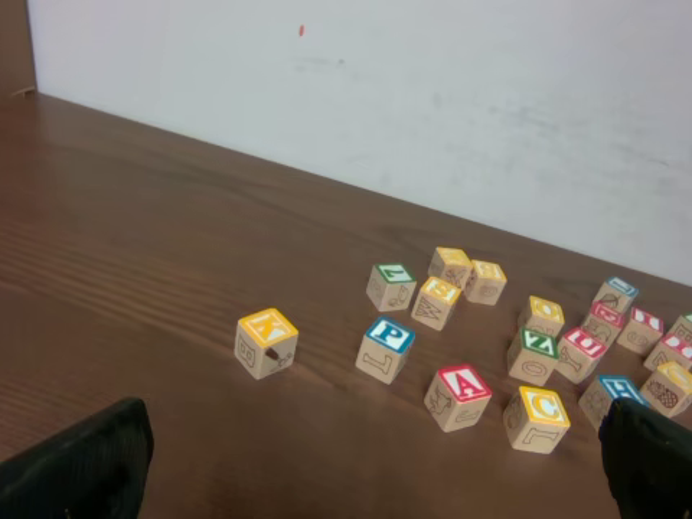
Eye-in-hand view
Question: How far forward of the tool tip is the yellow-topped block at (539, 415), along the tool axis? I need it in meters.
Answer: ~0.158 m

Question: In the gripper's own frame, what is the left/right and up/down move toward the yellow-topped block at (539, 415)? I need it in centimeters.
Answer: 11.0 cm to the right, then 15.3 cm down

